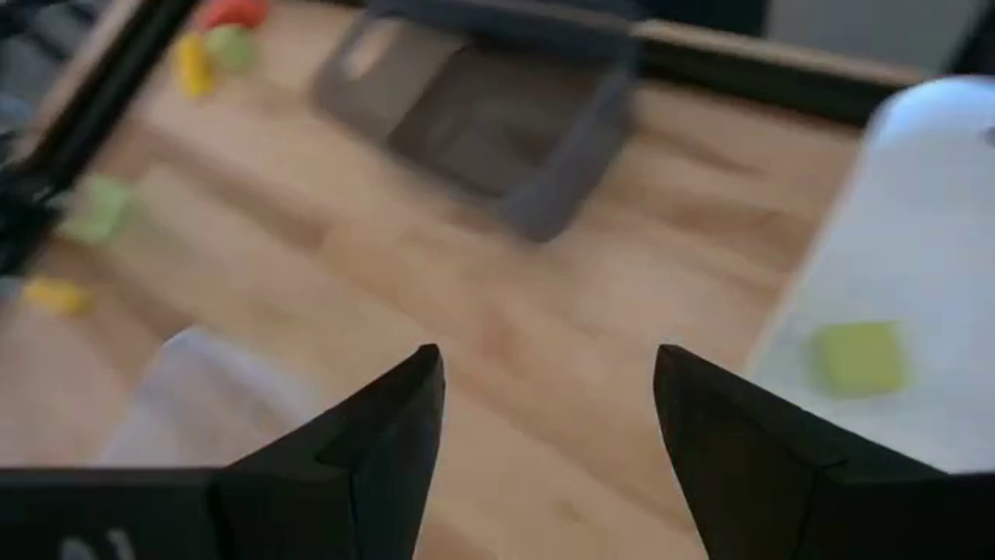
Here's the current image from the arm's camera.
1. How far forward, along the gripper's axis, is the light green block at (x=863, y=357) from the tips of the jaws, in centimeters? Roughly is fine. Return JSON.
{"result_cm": 11}
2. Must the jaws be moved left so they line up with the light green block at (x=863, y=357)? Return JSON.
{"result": false}
